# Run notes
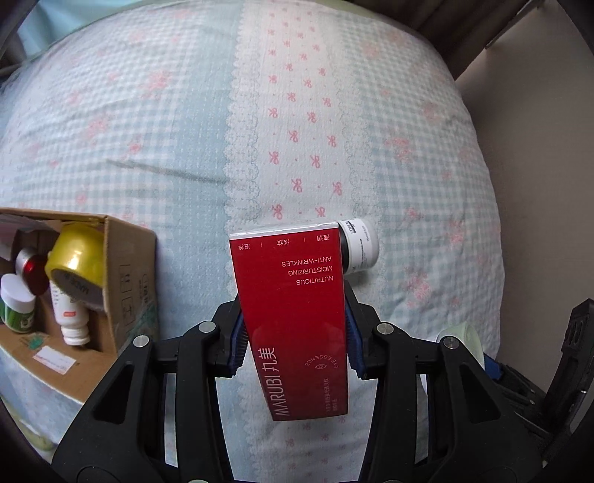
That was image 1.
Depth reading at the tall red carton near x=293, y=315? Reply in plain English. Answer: It's 82 mm away.
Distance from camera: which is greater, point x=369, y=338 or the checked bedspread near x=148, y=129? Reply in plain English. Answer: I'd go with the checked bedspread near x=148, y=129.
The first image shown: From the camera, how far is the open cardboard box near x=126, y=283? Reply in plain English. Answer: That's 135 mm.
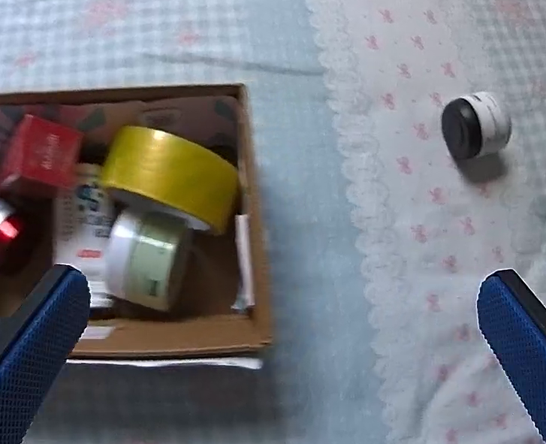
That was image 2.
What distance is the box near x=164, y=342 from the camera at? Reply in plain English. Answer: Roughly 259 mm.
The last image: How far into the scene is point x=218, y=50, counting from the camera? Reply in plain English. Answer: Estimated at 385 mm.
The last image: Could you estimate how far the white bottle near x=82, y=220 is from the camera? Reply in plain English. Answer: Looks like 308 mm.
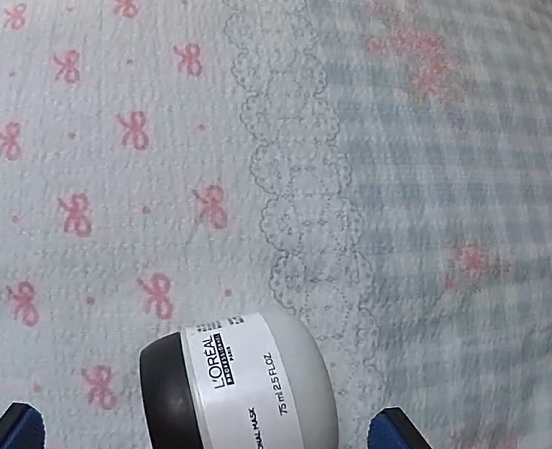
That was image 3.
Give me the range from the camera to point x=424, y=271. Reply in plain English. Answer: I'd say 165 mm.
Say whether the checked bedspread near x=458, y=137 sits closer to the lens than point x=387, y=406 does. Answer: No.
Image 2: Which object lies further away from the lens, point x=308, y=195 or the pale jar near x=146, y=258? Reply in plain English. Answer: Point x=308, y=195 is the farther one.
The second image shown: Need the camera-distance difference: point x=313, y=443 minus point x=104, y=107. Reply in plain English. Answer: 45 mm more distance.
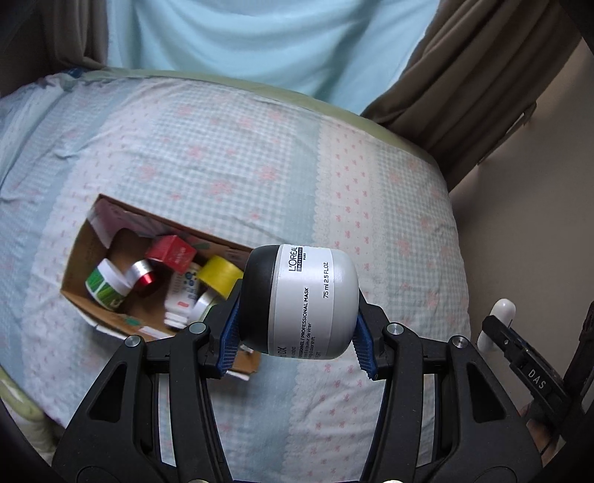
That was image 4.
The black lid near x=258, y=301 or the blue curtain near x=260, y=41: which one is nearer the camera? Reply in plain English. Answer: The black lid is in front.
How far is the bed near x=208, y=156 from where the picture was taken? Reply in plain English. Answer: It's 447 mm away.
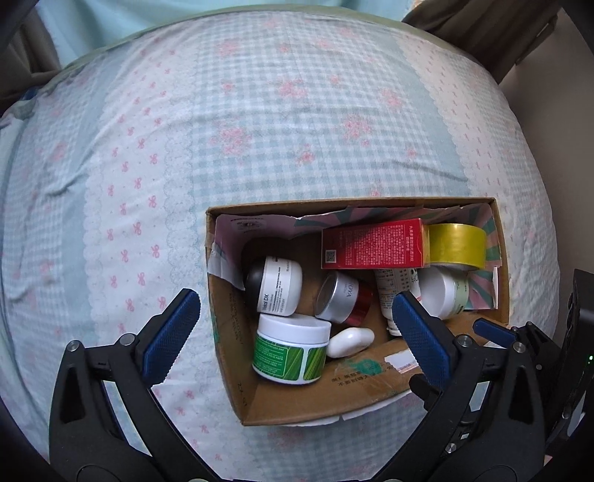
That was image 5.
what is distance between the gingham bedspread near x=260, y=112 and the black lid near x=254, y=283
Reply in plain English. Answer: Close to 218 mm.
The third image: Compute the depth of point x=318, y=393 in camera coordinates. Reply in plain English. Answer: Point x=318, y=393 sits about 102 mm away.
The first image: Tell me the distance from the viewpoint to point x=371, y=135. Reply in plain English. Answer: Somewhere near 275 mm.
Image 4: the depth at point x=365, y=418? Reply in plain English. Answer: It's about 307 mm away.
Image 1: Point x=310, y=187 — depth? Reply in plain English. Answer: I'd estimate 248 mm.
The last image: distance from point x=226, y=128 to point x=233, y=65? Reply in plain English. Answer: Roughly 132 mm.
